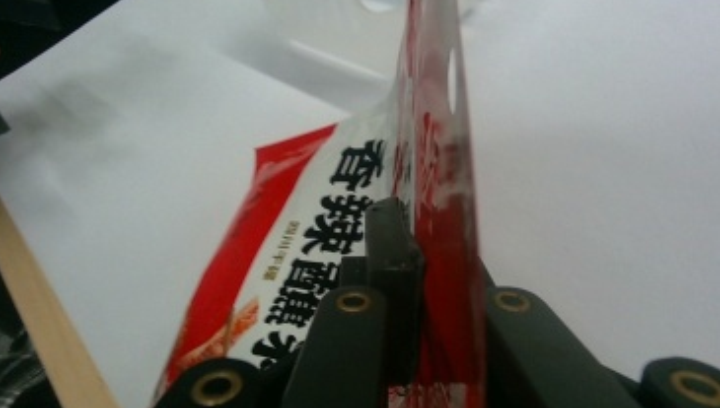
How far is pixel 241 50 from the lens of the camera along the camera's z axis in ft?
1.137

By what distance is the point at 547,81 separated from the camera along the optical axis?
24.3 centimetres

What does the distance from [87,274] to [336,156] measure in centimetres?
16.6

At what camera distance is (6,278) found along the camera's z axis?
0.279 m

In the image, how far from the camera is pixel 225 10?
0.389m

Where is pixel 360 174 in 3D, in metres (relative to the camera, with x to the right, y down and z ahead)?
(0.000, -0.017, 0.242)

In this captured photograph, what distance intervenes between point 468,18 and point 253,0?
20.2 centimetres

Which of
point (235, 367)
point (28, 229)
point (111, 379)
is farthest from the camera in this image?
point (28, 229)

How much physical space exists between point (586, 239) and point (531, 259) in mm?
26

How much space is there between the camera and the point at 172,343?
0.219 meters

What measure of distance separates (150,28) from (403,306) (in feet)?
1.400

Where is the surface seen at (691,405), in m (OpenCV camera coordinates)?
(0.041, 0.025, 0.052)

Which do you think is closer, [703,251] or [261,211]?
[703,251]

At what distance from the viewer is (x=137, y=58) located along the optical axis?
0.385 meters

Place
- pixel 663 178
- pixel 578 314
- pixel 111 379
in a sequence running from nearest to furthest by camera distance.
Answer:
pixel 578 314 → pixel 663 178 → pixel 111 379

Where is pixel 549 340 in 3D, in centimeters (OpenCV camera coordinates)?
(2.9, 2.1, 6.4)

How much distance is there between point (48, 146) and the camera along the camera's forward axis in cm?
34.6

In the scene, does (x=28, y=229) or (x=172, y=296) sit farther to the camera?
(x=28, y=229)

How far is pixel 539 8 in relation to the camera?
278 mm

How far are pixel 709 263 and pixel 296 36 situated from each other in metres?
0.283

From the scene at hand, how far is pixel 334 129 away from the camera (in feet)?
0.882

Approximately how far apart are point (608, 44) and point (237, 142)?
236 millimetres

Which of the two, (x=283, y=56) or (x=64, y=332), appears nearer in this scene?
(x=64, y=332)
